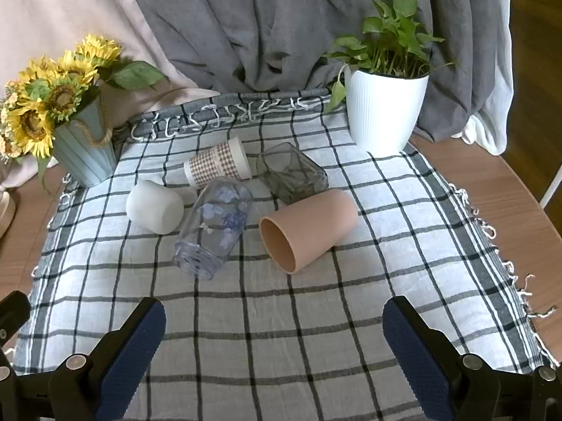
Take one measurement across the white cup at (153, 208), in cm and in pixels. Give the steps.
Real size ≈ 6.4 cm
Endpoints: (145, 228), (164, 186)
Apparent size = sqrt((164 - 145)^2 + (228 - 186)^2) = 46 px
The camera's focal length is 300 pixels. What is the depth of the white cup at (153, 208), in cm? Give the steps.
Depth = focal length * real size / apparent size = 300 * 6.4 / 46 = 41.7 cm
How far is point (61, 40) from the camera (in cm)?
41.3
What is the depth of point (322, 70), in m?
0.572
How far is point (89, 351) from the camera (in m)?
0.303
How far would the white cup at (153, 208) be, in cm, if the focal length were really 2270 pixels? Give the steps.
Depth = focal length * real size / apparent size = 2270 * 6.4 / 46 = 315.8 cm
